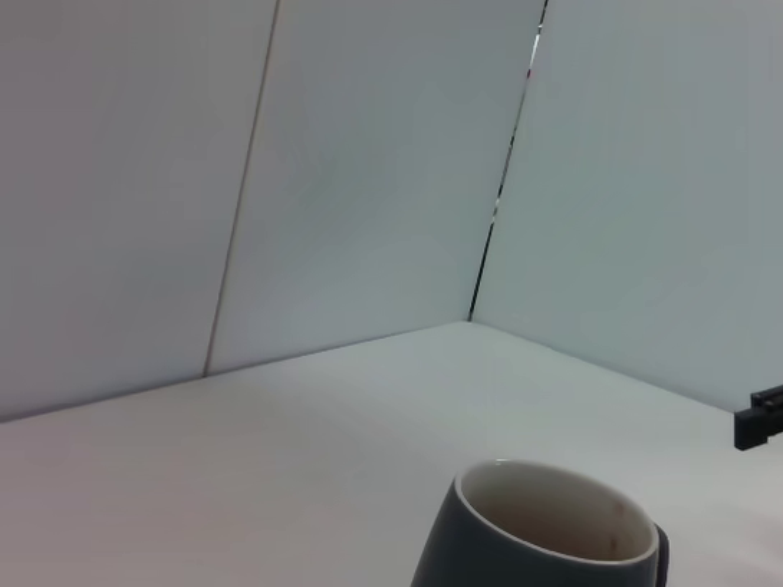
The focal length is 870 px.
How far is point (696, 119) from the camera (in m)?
0.894
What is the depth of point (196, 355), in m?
0.614
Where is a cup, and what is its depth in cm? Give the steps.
Location: (519, 523)
Edge pixels: (434, 523), (654, 523)
Apparent span = 654 - 434 = 220 px
Real span ≈ 8.3 cm
Depth = focal length * real span / apparent span = 870 * 8.3 / 220 = 32.8 cm
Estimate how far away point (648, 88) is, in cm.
91.3
